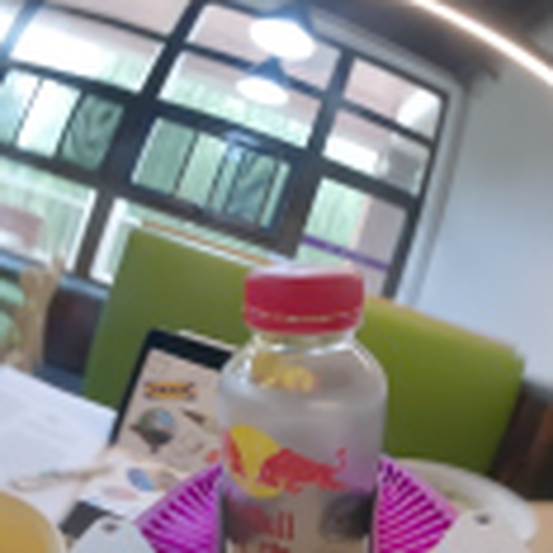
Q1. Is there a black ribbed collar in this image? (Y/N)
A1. N.

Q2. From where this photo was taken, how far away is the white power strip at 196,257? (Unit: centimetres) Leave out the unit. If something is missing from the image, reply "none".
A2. none

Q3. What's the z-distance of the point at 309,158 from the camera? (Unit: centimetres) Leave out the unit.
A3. 299

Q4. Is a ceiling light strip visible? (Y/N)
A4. Y.

